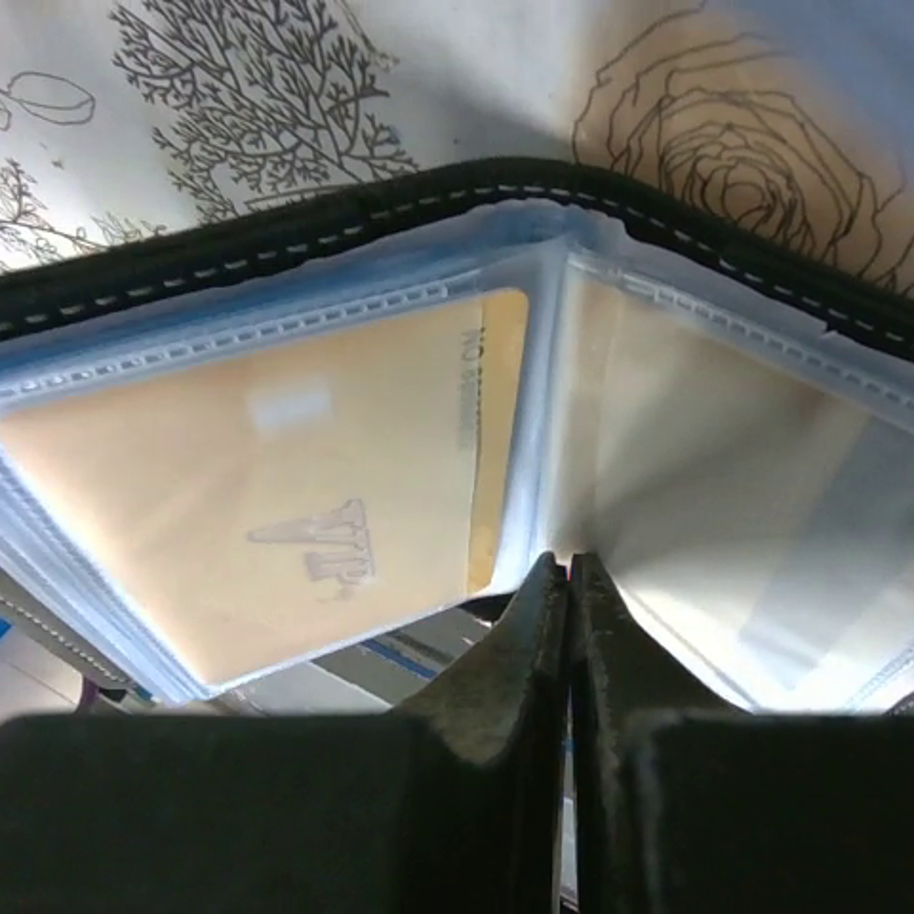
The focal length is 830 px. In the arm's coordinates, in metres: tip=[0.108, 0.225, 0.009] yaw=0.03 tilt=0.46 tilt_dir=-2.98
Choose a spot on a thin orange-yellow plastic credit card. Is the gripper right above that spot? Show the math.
Thin orange-yellow plastic credit card: pixel (237, 496)
Spot straight below the gripper: (589, 536)
Gap right in the picture ≈ -0.029 m
Gap up in the picture ≈ 0.047 m
Picture right, in the arm's axes = (cos(yaw), sin(yaw)) = (cos(0.03), sin(0.03)) = (1.000, 0.030)
Picture up, in the arm's axes = (-sin(yaw), cos(yaw)) = (-0.030, 1.000)
Move = gap right × picture right + gap up × picture up = -0.029 × (1.000, 0.030) + 0.047 × (-0.030, 1.000) = (-0.030, 0.046) m
New position = tip + move = (0.108, 0.225) + (-0.030, 0.046) = (0.078, 0.271) m
Length of the move = √((-0.030)² + 0.046²) = 0.055 m
Lined up (within 0.02 m)? 0.055 ≥ 0.02, so no
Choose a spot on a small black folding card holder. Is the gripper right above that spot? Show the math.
Small black folding card holder: pixel (332, 210)
Spot straight below the gripper: (589, 536)
Gap right in the picture ≈ -0.019 m
Gap up in the picture ≈ 0.080 m
Picture right, in the arm's axes = (cos(yaw), sin(yaw)) = (cos(0.03), sin(0.03)) = (1.000, 0.030)
Picture up, in the arm's axes = (-sin(yaw), cos(yaw)) = (-0.030, 1.000)
Move = gap right × picture right + gap up × picture up = -0.019 × (1.000, 0.030) + 0.080 × (-0.030, 1.000) = (-0.021, 0.079) m
New position = tip + move = (0.108, 0.225) + (-0.021, 0.079) = (0.087, 0.304) m
Length of the move = √((-0.021)² + 0.079²) = 0.082 m
Lined up (within 0.02 m)? 0.082 ≥ 0.02, so no
